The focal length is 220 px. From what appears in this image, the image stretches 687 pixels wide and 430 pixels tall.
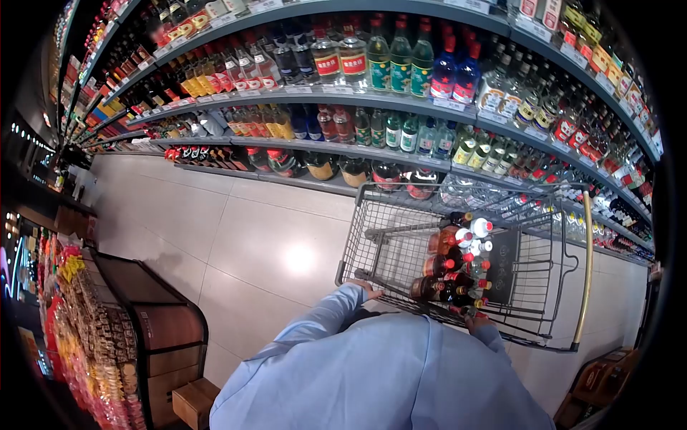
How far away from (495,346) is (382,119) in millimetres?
849

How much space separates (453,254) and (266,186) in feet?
4.297

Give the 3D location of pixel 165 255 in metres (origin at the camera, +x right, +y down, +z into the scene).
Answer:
(-1.495, 0.386, 1.543)

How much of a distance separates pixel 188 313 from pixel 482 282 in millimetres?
1766

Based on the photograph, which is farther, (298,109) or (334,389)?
(298,109)

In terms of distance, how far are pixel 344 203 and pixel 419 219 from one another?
2.056ft

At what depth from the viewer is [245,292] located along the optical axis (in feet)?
4.548

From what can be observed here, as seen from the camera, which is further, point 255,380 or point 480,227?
point 480,227

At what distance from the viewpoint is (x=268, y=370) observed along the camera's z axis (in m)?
0.172

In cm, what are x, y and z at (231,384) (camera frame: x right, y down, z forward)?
(-10.1, 17.2, 15.3)

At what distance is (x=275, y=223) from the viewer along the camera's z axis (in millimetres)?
1486

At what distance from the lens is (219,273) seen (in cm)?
146.8

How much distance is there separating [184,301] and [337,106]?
5.643 ft

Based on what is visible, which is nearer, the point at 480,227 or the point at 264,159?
the point at 480,227

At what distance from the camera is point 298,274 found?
1.399m

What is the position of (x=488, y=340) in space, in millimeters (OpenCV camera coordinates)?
(384, 314, 369)

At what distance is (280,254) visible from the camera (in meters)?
1.446

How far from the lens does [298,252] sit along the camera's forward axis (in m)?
1.427

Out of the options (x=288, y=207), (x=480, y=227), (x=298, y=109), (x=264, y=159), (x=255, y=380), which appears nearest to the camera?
(x=255, y=380)

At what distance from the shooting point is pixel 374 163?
112.0 cm

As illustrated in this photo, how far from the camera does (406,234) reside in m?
0.919

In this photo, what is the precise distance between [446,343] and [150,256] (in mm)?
2384

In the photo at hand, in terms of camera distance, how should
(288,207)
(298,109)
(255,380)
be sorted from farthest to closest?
(288,207), (298,109), (255,380)
